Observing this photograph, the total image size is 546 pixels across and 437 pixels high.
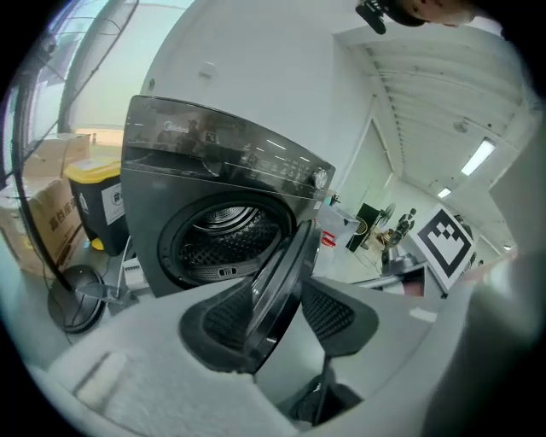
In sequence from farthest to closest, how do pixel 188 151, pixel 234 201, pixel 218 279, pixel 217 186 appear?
pixel 218 279, pixel 234 201, pixel 217 186, pixel 188 151

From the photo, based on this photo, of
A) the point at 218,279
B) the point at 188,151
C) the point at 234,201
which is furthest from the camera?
the point at 218,279

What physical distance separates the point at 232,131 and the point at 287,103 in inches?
40.36

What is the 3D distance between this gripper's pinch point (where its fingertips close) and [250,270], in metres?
0.491

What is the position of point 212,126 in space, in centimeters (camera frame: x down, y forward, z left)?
(-15.9, 19.1, 11.3)

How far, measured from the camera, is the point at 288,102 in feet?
2.838

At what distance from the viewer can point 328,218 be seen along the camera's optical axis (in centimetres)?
151.5

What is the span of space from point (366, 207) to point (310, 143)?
205.9cm

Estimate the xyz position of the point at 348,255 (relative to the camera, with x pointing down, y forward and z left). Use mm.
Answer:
(797, 2299, -1458)

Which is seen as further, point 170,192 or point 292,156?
point 292,156

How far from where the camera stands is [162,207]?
0.217 m

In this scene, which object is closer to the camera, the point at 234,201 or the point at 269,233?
the point at 234,201

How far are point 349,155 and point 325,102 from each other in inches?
35.13

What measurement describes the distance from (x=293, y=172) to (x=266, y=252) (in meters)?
0.390

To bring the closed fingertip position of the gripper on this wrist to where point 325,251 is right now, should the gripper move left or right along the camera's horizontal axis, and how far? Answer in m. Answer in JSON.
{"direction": "right", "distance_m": 0.360}

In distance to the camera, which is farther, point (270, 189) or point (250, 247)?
point (250, 247)

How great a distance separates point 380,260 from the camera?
8.535 feet

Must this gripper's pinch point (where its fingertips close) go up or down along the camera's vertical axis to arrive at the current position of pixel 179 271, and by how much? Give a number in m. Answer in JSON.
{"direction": "down", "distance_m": 0.129}

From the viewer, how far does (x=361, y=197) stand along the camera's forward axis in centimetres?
300.4

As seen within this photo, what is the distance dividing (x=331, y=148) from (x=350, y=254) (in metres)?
2.063

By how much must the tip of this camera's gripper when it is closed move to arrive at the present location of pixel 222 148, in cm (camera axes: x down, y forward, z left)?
(-18.1, 10.8, 10.8)

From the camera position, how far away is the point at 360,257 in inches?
95.35

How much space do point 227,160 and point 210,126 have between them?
72 millimetres

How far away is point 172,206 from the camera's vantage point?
0.227 meters

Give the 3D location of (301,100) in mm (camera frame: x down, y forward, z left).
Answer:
(-1013, 897, -234)

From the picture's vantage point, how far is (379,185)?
11.298 feet

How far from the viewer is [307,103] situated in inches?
36.97
